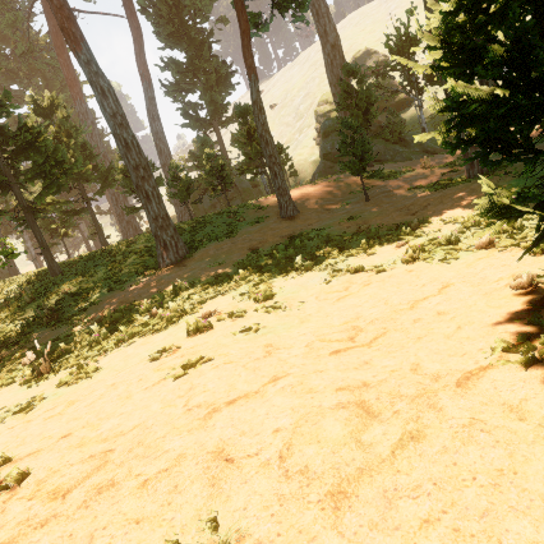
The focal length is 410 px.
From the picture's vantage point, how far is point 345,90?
74.9 feet

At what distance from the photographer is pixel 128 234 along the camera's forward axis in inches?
1548

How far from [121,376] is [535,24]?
855 cm

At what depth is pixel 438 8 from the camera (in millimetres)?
4619

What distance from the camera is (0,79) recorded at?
5132cm

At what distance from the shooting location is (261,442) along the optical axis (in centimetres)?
432

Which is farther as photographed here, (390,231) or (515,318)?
(390,231)

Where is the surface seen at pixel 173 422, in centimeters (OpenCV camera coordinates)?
(-119, 183, 533)

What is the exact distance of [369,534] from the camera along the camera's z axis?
121 inches

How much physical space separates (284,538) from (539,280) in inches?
224

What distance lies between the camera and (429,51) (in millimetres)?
4795

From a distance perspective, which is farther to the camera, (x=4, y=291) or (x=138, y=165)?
(x=4, y=291)

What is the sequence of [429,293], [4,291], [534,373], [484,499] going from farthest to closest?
1. [4,291]
2. [429,293]
3. [534,373]
4. [484,499]

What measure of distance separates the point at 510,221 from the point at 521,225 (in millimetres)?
6180

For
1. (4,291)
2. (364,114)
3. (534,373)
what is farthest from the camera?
(4,291)

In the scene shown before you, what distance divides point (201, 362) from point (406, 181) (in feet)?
50.8

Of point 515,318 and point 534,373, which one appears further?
point 515,318

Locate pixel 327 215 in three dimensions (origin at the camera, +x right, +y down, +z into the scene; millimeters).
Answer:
(2466, -2515, 17466)

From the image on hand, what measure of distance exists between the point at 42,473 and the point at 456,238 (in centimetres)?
959

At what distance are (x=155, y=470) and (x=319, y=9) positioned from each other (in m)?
31.7

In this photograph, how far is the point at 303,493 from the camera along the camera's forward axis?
11.7 feet

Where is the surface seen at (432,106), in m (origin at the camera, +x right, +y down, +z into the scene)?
(2.18, -2.25, 5.22)

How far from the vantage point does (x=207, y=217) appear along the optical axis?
21.7m
